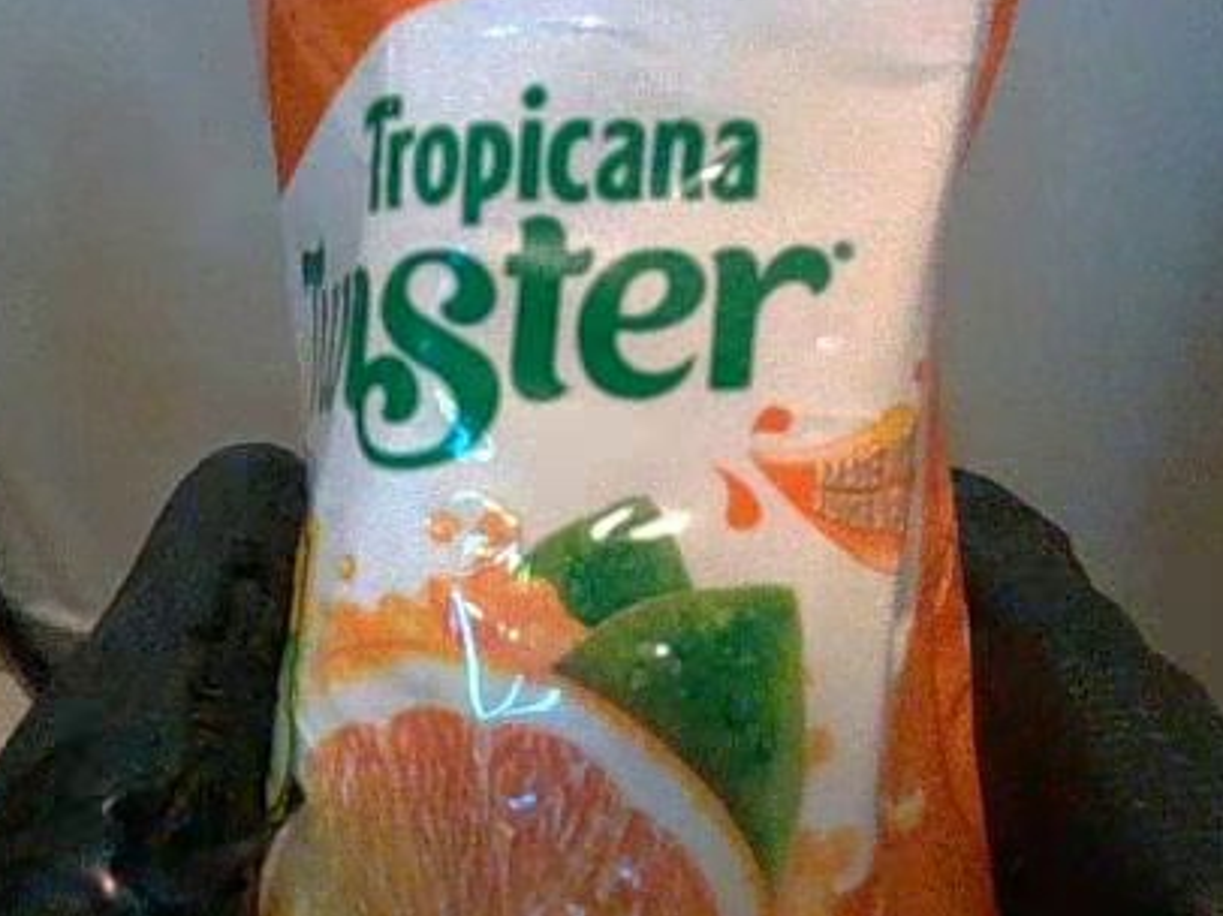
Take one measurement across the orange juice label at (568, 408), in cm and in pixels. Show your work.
True size ≈ 3.5 cm
Opposite edges: (306, 406), (936, 412)
Size in pixels = √((936 − 306)² + (412 − 406)²) = 630 px
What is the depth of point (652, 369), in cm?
6.2
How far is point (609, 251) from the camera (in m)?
0.06
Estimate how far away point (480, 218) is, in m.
0.06
